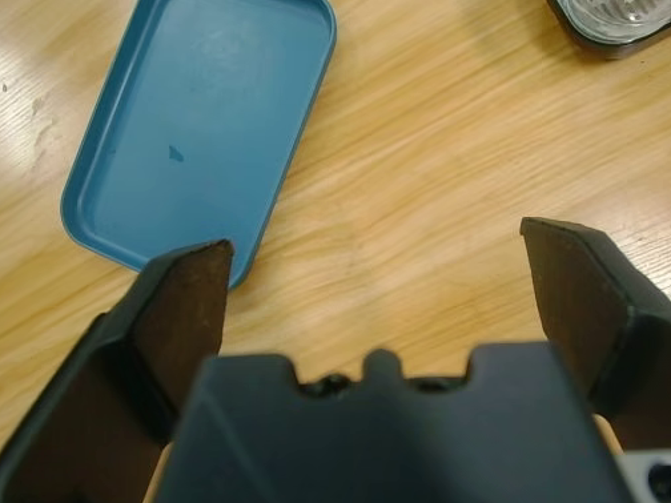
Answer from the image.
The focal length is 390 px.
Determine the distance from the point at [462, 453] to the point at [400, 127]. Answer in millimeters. 263mm
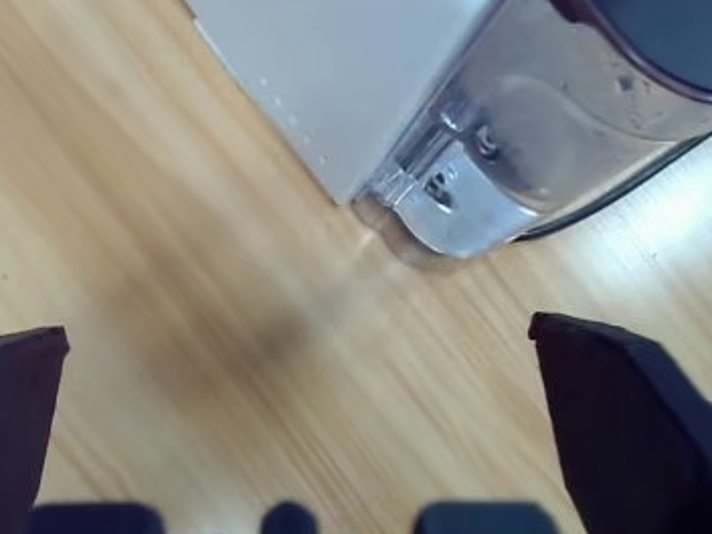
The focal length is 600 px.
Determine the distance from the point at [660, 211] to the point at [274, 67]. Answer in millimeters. 249mm
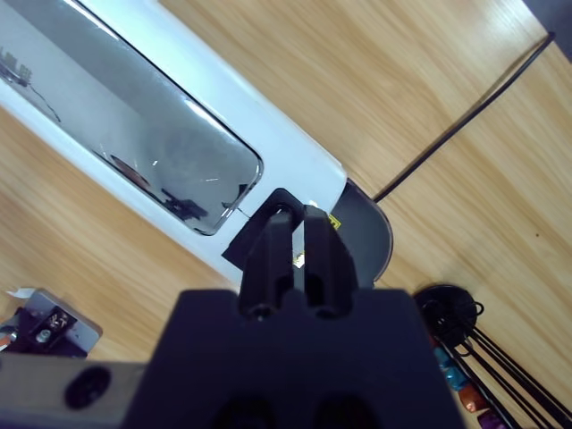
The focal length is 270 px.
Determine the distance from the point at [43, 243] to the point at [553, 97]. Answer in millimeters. 702mm
